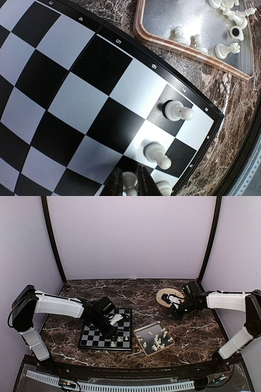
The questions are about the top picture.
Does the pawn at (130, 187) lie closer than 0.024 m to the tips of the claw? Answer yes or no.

Yes.

